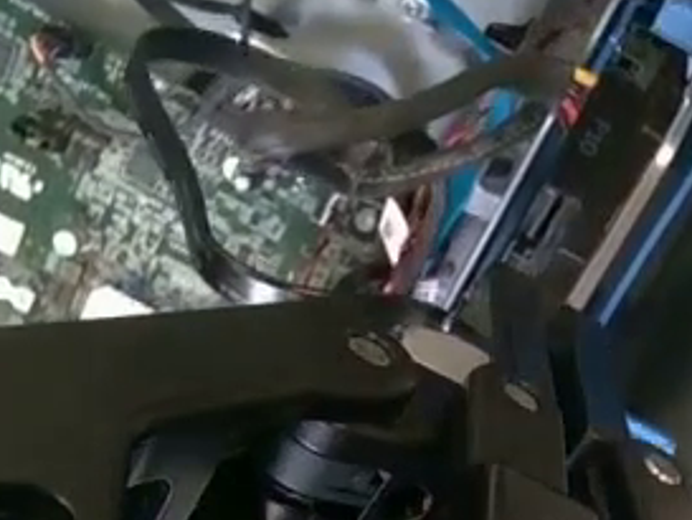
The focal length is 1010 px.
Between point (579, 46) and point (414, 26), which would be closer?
point (579, 46)

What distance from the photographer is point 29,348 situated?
91mm

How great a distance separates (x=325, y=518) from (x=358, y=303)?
0.091 feet

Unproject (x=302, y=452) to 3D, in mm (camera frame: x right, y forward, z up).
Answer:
(-4, 106, -20)

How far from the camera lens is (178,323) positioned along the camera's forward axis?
0.10m

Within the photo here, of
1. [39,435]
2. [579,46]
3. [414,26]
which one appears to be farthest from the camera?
[414,26]

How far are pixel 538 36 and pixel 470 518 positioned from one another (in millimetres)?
153

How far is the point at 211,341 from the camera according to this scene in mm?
103

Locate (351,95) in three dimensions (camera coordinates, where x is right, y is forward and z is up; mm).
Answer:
(3, 323, 50)

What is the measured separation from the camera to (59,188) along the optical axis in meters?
0.36

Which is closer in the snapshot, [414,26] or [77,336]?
[77,336]

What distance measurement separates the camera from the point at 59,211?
1.178 ft

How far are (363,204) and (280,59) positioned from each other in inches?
2.04

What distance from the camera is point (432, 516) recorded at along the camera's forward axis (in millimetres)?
108

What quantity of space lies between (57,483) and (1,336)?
19 mm

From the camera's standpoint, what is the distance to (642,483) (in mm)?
115

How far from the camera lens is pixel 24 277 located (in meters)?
0.37

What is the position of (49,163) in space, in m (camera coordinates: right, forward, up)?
(-0.097, 0.357, 0.031)

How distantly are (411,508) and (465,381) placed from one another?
1.9 cm

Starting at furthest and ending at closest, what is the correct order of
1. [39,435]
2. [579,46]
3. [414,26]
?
[414,26]
[579,46]
[39,435]

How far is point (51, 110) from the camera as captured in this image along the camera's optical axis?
0.35m

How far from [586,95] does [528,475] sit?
99 millimetres
